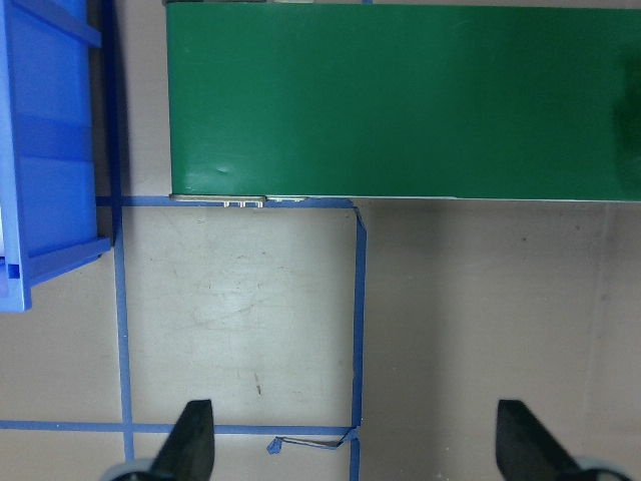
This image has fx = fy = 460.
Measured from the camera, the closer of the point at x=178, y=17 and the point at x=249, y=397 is the point at x=178, y=17.
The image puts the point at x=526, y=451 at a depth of 4.9 in.
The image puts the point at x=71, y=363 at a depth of 18.9 in.
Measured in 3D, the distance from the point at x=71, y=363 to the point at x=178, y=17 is 13.9 in.
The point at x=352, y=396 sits 19.0 in from the camera.
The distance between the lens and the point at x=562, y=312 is 18.4 in.
